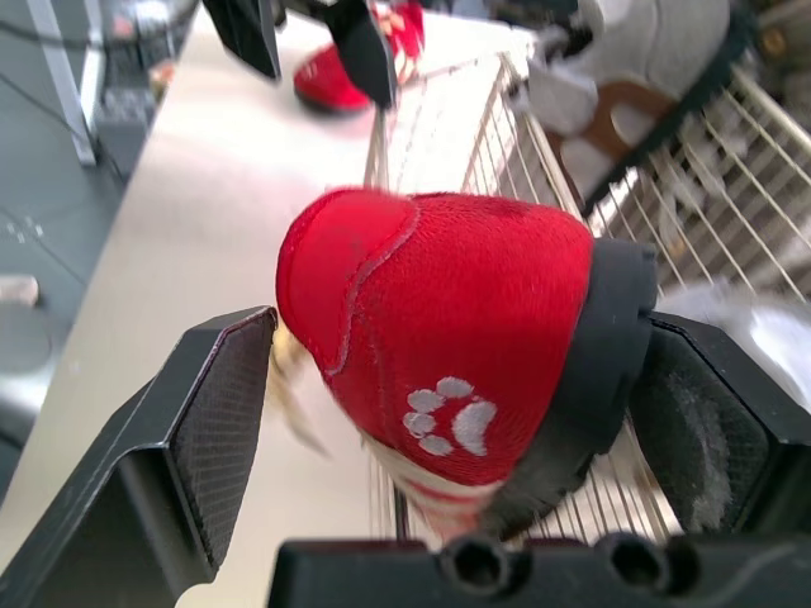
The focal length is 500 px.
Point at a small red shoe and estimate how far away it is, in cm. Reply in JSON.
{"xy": [477, 332], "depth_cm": 8.2}
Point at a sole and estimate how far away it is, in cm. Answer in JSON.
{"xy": [581, 424], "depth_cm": 7.9}
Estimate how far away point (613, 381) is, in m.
0.076
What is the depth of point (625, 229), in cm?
26.5
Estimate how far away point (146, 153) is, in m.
0.372
